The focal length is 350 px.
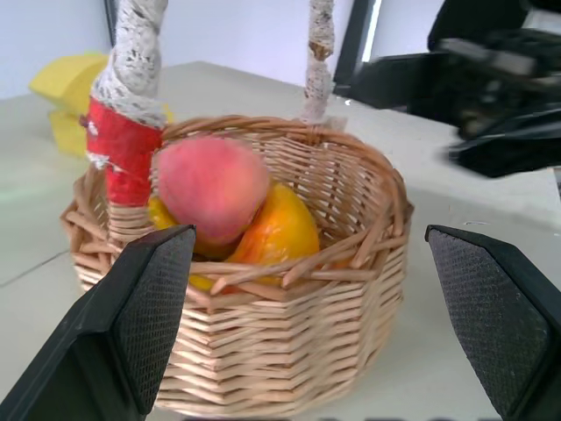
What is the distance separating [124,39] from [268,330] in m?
0.121

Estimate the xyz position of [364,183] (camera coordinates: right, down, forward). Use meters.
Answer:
(0.061, -0.021, 0.254)

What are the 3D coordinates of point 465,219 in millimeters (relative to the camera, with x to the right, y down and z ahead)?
(207, 8, 384)

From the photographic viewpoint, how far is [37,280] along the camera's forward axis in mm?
256

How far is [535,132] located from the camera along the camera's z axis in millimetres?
121

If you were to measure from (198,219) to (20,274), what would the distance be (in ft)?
0.553

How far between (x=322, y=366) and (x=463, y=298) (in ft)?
0.353

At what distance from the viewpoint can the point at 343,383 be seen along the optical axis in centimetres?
18.7

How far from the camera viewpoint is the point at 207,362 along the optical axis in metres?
0.155

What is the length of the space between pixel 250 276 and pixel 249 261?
0.204 ft

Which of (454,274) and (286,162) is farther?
(286,162)

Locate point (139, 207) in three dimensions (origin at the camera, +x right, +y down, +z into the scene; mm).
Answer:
(-54, -2, 132)

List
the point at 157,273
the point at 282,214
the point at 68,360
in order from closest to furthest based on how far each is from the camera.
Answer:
the point at 68,360 → the point at 157,273 → the point at 282,214

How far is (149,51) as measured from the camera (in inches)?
4.37

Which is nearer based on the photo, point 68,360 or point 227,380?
point 68,360

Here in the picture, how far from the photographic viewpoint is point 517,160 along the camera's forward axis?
0.132 m

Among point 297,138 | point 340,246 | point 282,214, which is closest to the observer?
point 340,246

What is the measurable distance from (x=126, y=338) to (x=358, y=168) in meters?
0.221

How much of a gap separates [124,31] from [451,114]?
17.0 cm

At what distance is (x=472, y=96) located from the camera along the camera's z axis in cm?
17.9

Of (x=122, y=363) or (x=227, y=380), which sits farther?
(x=227, y=380)

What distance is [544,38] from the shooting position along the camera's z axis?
0.153 metres

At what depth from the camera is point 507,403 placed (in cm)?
6.8
